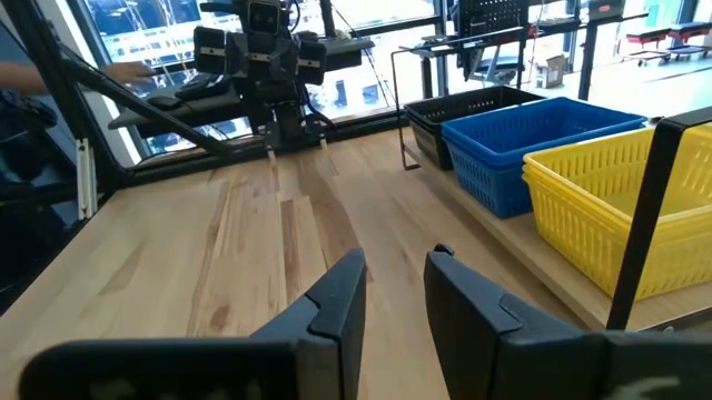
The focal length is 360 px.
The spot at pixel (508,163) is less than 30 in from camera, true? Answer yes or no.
Yes
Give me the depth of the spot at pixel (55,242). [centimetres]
53.6 cm
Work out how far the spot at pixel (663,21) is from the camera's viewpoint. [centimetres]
387.6 cm
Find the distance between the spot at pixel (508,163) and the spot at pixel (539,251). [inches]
3.1 in
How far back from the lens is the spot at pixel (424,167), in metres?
0.504 m
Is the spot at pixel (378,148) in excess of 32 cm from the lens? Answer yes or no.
Yes
